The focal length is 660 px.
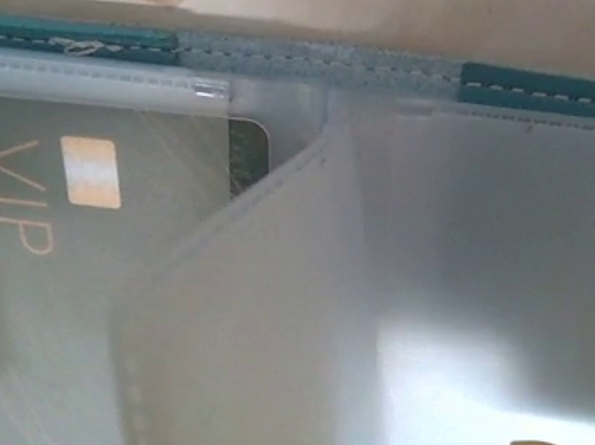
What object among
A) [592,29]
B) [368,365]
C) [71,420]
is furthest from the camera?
[71,420]

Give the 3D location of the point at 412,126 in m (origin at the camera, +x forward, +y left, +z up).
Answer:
(0.098, -0.017, 0.014)

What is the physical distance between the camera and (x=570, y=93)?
9.2 cm

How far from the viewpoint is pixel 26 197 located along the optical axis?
0.387 feet

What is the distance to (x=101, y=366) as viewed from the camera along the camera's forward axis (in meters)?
0.127

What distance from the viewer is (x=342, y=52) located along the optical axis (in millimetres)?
98

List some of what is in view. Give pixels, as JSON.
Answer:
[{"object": "frosted sleeve page", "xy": [256, 385]}]

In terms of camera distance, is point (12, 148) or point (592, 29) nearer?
point (592, 29)

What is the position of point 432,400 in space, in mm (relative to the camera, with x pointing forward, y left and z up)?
(116, -24, -32)

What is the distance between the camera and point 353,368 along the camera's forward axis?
4.10 inches

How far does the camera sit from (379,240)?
0.104 meters

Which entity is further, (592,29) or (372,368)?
(372,368)

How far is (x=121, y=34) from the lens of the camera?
0.104 meters

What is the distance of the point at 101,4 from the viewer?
105 mm

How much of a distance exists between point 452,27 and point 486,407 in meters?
0.065

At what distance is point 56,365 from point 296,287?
68 millimetres

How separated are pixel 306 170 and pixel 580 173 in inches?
1.67

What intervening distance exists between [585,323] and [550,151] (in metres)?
0.030
